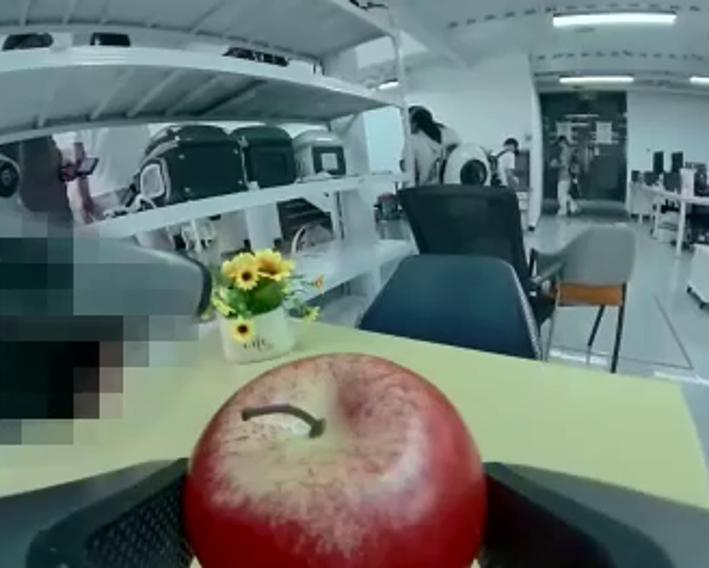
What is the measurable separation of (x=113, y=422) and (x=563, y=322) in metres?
2.58

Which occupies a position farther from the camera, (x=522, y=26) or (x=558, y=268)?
(x=522, y=26)

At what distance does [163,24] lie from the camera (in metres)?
1.13

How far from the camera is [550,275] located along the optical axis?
1.17 m

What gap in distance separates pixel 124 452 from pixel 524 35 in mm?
5554

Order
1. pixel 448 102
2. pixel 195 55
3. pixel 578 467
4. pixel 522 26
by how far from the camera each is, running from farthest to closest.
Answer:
pixel 448 102, pixel 522 26, pixel 195 55, pixel 578 467

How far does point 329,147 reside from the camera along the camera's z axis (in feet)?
5.05

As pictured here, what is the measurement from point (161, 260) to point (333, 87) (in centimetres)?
145.5

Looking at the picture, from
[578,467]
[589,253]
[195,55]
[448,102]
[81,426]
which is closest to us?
[578,467]

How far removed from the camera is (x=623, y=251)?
47.55 inches

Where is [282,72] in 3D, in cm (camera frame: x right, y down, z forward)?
(-24.8, -76.3, 105.0)

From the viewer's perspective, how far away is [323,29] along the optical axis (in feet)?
5.05

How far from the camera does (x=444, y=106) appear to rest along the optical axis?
4955 millimetres

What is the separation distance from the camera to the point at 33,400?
9.8cm

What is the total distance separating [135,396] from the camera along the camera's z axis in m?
0.45

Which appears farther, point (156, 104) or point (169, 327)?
point (156, 104)

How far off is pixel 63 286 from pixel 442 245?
4.134 ft

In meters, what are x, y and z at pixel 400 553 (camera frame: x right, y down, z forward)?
(0.010, 0.052, 0.051)

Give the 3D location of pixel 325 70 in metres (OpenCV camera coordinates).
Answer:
(-0.183, -1.475, 2.039)

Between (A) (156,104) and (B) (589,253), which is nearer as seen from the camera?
(A) (156,104)

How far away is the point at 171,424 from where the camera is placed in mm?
383

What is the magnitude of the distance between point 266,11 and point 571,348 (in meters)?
2.49

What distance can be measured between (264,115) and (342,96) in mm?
487
